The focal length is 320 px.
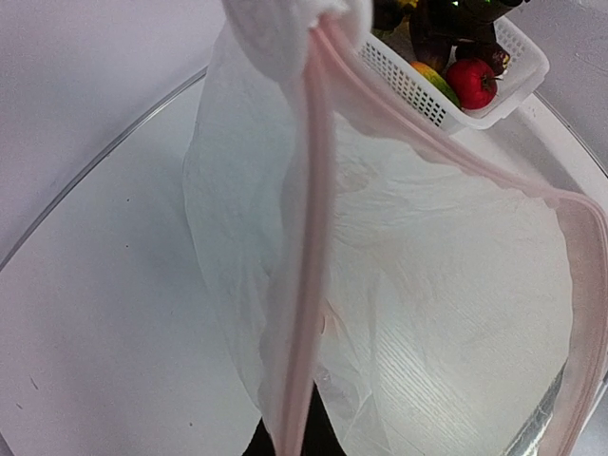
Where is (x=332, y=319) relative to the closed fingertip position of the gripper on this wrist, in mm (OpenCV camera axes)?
(39, 49, 234)

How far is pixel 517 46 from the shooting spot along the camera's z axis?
379 millimetres

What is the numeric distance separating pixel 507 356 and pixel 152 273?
46.7cm

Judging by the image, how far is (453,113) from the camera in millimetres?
321

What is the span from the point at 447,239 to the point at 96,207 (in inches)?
18.71

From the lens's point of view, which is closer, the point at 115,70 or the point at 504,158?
the point at 115,70

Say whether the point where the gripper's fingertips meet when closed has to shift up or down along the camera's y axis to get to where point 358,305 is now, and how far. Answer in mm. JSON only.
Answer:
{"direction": "down", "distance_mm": 36}

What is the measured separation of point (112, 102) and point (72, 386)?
1.333 feet

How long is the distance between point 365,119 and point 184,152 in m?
0.250

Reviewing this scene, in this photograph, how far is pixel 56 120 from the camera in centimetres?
33.6

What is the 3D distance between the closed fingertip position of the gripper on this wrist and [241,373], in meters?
0.284

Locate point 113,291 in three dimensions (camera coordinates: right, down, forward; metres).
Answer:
(-0.238, 0.090, 0.371)

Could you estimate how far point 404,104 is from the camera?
414mm

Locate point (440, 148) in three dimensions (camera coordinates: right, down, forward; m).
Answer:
(0.199, -0.101, 0.405)

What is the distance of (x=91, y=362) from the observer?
13.53 inches

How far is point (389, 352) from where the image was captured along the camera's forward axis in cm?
31.8

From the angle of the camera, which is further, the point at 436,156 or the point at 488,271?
the point at 436,156

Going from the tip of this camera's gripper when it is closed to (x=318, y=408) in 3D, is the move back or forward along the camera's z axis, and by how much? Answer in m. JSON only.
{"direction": "back", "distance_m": 0.021}

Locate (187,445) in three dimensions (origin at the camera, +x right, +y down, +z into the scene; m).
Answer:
(-0.132, 0.272, 0.316)

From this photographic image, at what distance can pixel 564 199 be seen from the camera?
1.314 ft

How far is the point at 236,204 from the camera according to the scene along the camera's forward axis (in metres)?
0.372

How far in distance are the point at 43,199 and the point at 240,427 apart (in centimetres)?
44.0

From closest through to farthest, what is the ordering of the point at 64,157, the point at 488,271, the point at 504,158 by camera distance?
the point at 488,271, the point at 64,157, the point at 504,158

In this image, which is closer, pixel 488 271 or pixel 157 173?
pixel 488 271

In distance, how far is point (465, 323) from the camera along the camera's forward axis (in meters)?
0.334

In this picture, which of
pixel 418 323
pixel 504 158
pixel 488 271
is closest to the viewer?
pixel 418 323

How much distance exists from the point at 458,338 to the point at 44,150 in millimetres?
591
